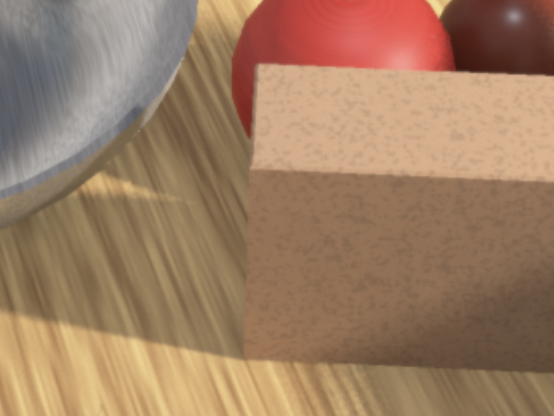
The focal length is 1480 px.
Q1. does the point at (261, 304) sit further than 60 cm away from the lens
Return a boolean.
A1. false

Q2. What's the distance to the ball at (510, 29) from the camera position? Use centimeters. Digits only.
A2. 42.4

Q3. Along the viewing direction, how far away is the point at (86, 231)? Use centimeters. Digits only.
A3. 41.9

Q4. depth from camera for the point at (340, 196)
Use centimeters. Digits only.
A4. 34.3

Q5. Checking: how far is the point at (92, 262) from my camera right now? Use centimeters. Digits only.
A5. 41.1

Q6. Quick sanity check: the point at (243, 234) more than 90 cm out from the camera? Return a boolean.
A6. false

